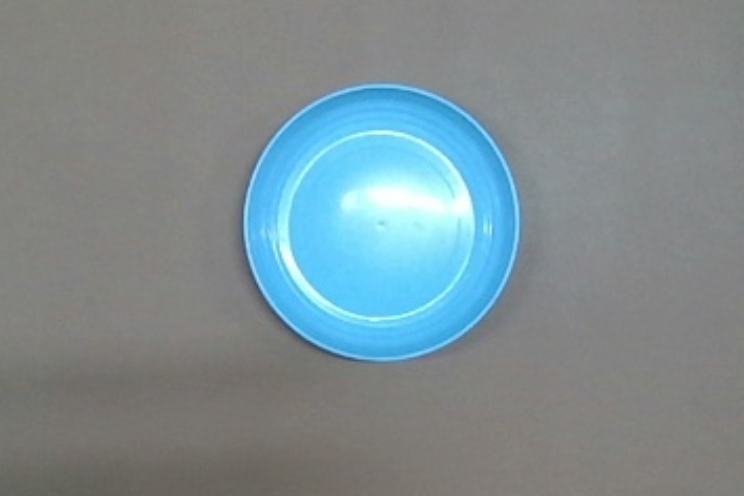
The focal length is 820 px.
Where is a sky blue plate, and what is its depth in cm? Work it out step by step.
Location: (381, 213)
Endpoints: (381, 85), (381, 360)
Apparent size = 360 − 85 = 275 px
True size ≈ 19.7 cm
Distance = focal length × true size ÷ apparent size = 820 × 19.7 ÷ 275 = 58.7 cm
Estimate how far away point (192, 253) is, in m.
0.61
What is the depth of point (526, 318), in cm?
61.4
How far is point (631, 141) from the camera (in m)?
0.60
